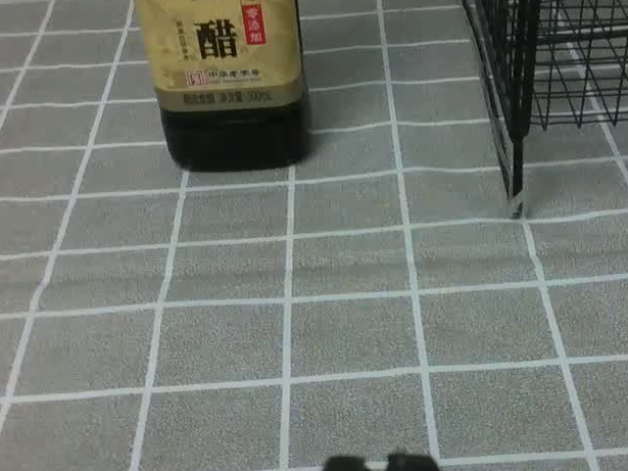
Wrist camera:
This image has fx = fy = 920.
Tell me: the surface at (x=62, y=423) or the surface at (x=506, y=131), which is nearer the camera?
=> surface at (x=62, y=423)
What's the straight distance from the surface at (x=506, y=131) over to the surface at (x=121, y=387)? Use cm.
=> 18.6
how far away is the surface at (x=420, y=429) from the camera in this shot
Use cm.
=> 28.8
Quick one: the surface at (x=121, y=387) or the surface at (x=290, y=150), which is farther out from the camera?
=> surface at (x=290, y=150)
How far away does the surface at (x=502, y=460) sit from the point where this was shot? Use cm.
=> 27.6
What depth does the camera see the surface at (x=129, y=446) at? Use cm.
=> 29.3
